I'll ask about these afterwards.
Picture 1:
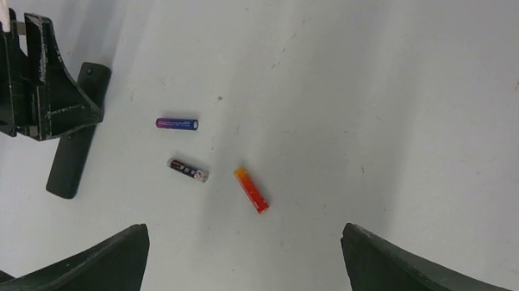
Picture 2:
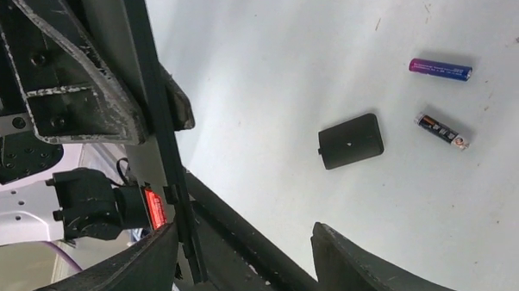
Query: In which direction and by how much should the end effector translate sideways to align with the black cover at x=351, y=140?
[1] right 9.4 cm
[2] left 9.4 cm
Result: [1] right 9.4 cm
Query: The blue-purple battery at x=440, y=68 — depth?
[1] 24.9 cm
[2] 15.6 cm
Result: [1] 24.9 cm
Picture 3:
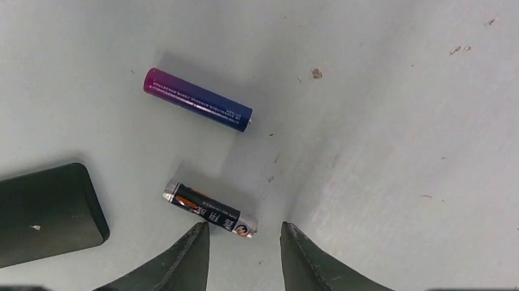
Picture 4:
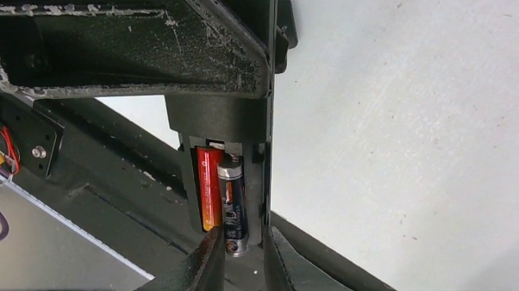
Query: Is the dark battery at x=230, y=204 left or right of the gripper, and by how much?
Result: left 0.5 cm
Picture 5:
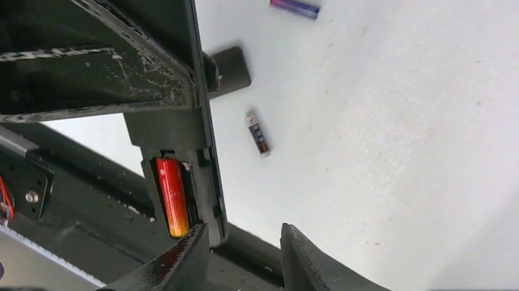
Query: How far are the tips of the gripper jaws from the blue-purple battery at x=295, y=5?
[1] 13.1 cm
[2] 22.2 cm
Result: [2] 22.2 cm
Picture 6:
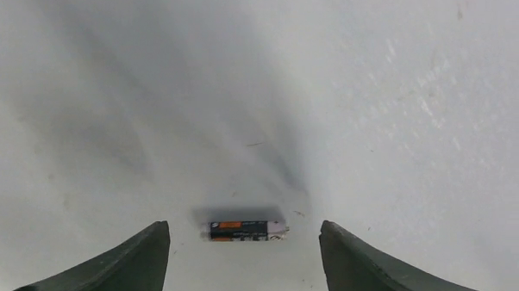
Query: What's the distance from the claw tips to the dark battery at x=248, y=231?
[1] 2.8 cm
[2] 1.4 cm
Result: [2] 1.4 cm
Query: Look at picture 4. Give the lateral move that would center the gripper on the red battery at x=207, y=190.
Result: left 1.4 cm
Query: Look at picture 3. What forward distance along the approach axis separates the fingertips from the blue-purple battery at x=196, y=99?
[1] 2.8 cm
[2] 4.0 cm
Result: [1] 2.8 cm
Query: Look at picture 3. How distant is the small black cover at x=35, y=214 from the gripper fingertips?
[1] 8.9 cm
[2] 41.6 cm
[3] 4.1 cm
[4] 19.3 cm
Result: [1] 8.9 cm
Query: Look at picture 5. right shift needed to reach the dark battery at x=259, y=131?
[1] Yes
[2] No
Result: [1] Yes
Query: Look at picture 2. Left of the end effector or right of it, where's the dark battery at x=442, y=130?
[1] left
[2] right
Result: [2] right
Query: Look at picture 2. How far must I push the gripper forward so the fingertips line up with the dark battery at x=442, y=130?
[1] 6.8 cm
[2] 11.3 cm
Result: [2] 11.3 cm
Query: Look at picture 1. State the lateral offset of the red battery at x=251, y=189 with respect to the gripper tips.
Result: right 0.5 cm
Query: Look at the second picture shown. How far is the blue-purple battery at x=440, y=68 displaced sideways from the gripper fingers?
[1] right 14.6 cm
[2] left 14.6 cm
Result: [1] right 14.6 cm
